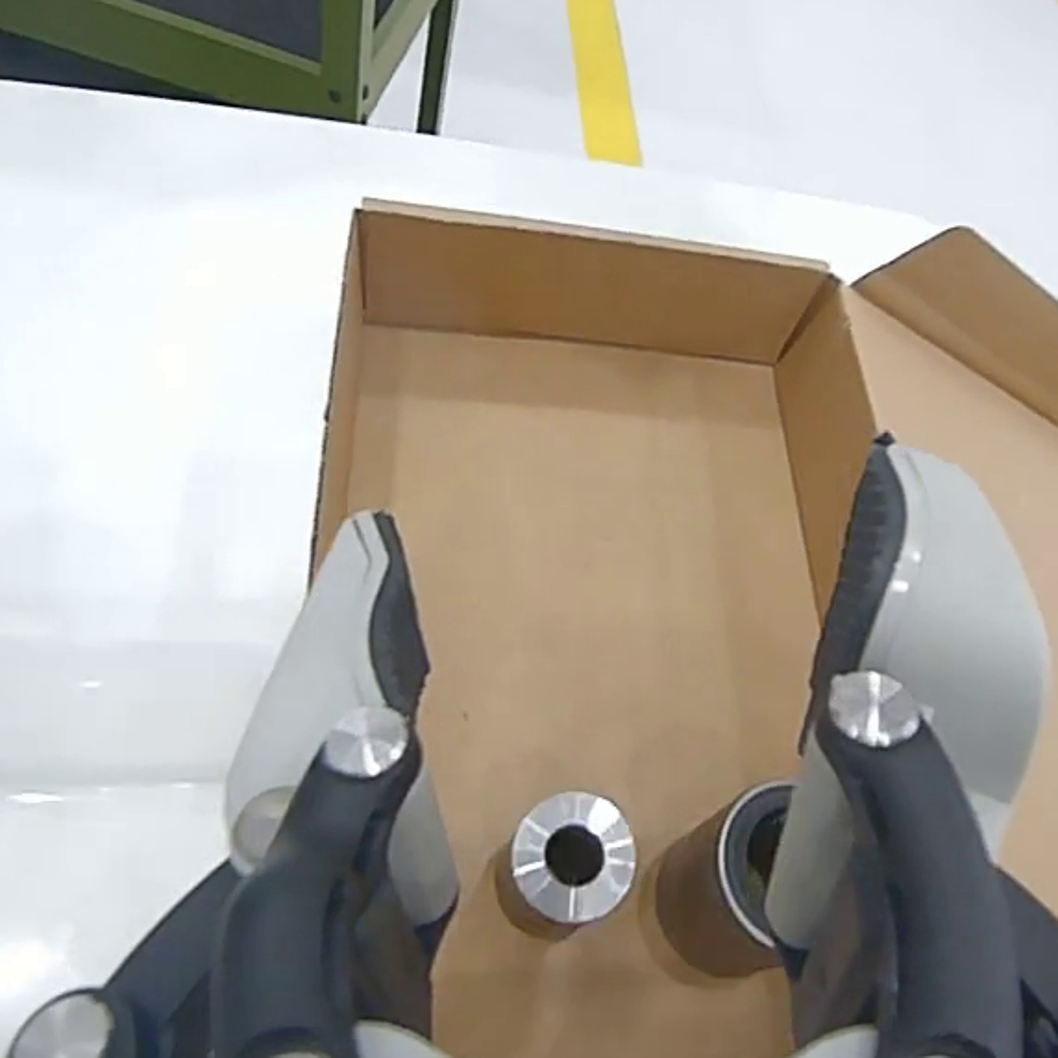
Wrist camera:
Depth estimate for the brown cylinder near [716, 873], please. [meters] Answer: Estimated at 0.264m.
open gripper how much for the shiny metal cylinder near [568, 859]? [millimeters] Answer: That'd be about 39mm.
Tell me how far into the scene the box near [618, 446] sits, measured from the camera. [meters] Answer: It's roughly 0.410m from the lens.
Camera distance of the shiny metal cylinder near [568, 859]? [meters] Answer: 0.278m.
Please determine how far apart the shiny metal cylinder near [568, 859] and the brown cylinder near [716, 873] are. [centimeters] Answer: I get 4.8cm.
